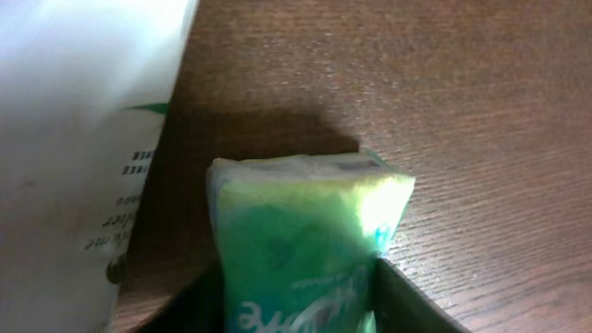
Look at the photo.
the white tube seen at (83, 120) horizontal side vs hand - Left
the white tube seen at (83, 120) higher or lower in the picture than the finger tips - Higher
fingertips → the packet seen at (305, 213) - 3.5 cm
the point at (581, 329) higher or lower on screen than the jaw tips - Lower
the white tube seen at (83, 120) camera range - 7.4 cm
